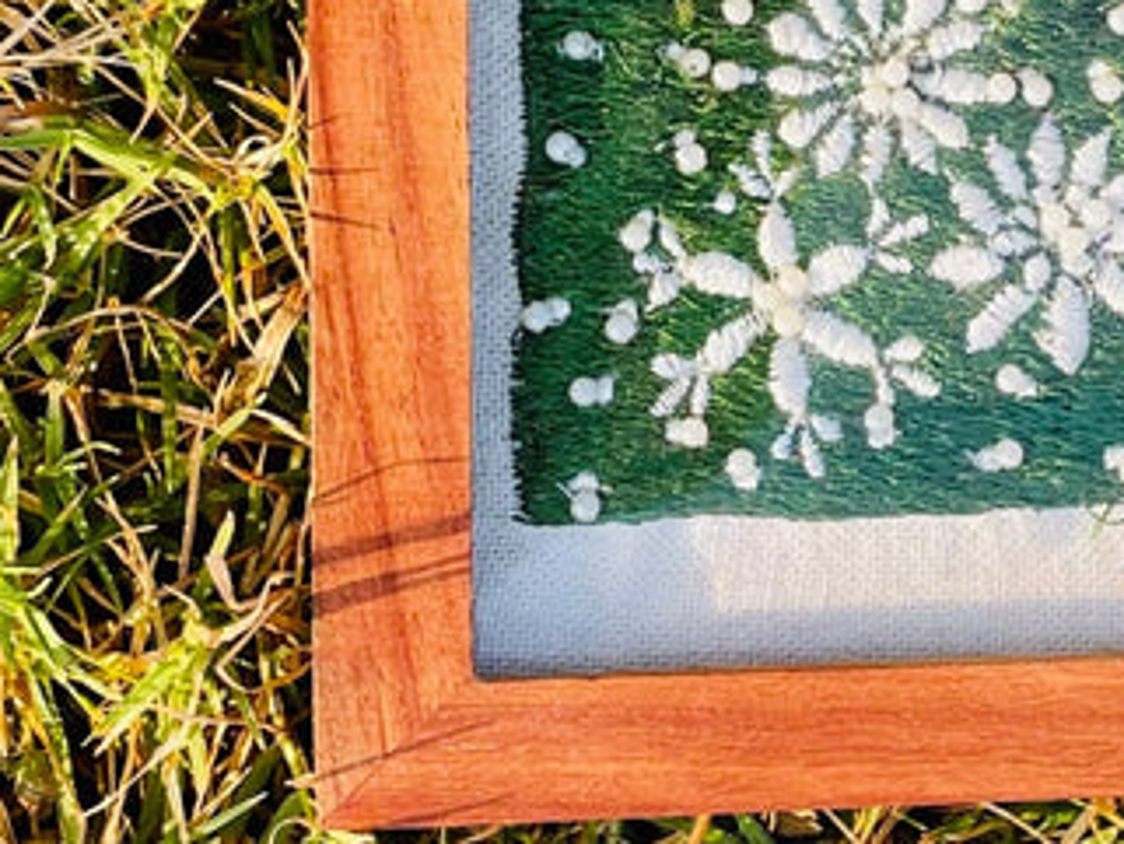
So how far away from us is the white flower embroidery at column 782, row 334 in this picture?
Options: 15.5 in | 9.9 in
15.5 in
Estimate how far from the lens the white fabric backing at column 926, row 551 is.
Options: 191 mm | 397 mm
397 mm
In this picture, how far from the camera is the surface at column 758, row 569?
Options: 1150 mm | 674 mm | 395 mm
395 mm
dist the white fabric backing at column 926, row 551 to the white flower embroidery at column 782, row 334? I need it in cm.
3.1 cm
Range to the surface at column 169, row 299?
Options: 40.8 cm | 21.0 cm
40.8 cm
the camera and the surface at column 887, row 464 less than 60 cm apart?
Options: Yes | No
Yes
